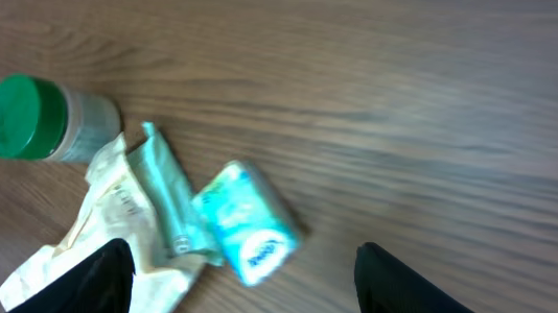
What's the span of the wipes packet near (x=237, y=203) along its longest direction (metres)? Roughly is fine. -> Best guess, 0.07 m.
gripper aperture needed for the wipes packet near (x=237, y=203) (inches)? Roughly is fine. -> Probably around 2 in.
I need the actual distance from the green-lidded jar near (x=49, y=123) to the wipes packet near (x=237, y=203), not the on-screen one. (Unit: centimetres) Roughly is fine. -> 15 cm
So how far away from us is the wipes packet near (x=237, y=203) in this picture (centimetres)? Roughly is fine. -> Around 23 cm.
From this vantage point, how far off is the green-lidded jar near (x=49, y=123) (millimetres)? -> I'd estimate 251 mm.
